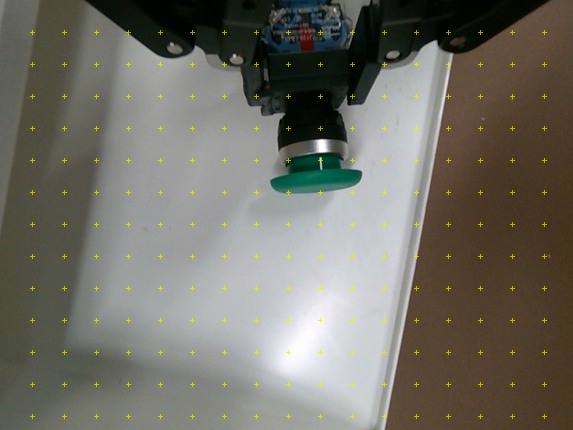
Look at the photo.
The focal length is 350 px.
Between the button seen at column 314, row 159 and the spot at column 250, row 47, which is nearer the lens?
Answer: the spot at column 250, row 47
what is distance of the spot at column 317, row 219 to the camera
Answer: ~172mm
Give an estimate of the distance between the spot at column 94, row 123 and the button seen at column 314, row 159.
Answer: ~118mm
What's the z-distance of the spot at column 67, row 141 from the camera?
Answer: ~176mm
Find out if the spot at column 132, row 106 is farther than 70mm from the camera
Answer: yes
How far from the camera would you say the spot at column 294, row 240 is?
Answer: ~173mm
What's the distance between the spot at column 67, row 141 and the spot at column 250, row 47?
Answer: ~121mm
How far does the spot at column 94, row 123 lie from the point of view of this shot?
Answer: ~176mm
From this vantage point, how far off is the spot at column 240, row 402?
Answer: ~173mm
